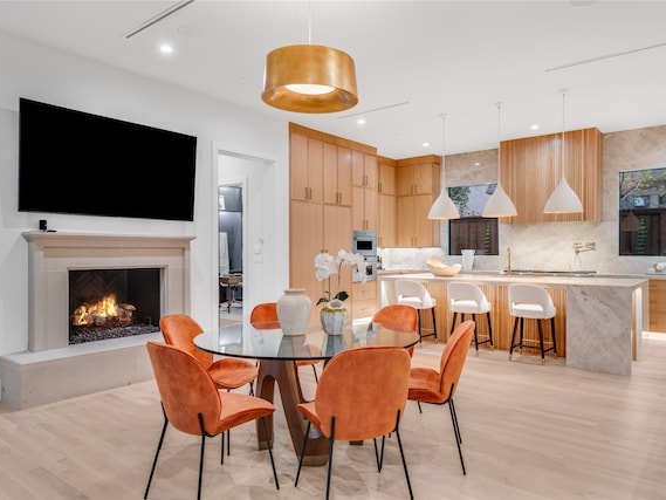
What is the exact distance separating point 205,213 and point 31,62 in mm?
2070

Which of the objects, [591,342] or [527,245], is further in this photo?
[527,245]

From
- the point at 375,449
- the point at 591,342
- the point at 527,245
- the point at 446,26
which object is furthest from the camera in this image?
the point at 527,245

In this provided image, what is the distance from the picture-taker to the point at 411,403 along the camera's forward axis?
377 cm

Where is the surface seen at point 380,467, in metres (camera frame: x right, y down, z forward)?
(0.27, 1.20, 2.59)

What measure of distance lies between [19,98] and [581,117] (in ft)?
20.8

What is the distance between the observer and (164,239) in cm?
485

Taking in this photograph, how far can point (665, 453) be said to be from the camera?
275 cm

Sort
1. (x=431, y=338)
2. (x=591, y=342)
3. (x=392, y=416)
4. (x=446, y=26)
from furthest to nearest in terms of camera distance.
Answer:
(x=431, y=338) → (x=591, y=342) → (x=446, y=26) → (x=392, y=416)

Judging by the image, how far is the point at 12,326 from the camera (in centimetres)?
399

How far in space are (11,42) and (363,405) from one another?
13.6ft

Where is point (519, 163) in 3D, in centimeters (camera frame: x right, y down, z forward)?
(294, -137, 734)

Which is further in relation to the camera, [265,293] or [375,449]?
[265,293]

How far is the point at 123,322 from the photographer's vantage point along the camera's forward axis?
5.00 metres

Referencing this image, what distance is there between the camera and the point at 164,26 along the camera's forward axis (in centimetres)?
376

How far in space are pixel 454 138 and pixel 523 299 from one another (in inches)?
136

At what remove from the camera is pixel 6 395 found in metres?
3.85

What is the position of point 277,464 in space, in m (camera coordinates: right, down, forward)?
(-0.31, 1.23, 2.71)

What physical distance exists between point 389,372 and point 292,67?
4.97 feet

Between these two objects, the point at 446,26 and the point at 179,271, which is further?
the point at 179,271

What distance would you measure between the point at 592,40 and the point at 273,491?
4.15 m

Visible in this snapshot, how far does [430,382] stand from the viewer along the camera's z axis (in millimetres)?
2852

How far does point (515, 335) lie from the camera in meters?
5.35
